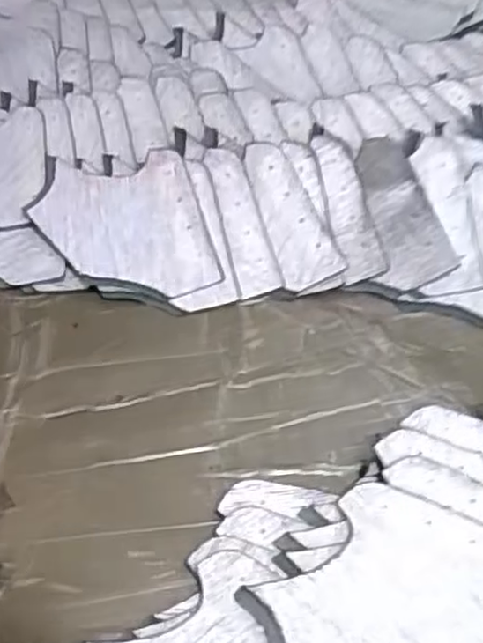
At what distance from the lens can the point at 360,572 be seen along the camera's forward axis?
1.081 ft

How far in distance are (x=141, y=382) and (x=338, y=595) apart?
162 mm

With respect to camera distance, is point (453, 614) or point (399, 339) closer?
point (453, 614)

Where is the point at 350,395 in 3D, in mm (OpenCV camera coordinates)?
(61, 44, 415)

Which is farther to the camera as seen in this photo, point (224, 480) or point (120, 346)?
point (120, 346)

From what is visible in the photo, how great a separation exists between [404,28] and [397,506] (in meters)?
0.41

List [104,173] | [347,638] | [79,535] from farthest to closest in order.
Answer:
[104,173]
[79,535]
[347,638]

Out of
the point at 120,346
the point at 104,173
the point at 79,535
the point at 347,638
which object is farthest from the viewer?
the point at 104,173

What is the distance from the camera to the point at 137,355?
16.57 inches

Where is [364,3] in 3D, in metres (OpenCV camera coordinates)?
(0.096, -0.258, 0.632)

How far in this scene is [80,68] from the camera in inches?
21.10

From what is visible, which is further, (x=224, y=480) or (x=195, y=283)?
(x=195, y=283)

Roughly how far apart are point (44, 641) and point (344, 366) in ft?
0.74

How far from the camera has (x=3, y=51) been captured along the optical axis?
0.56 m

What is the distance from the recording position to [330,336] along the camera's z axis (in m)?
0.44

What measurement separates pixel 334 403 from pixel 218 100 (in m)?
0.23

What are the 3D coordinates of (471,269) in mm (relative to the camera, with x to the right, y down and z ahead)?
(139, -30, 462)

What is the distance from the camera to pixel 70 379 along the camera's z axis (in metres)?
0.41

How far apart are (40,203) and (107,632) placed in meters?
0.28

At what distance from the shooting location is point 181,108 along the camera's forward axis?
52.1cm

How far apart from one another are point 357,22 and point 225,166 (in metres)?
0.22

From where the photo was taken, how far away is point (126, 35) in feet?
1.91

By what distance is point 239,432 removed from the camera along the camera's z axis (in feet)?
1.29
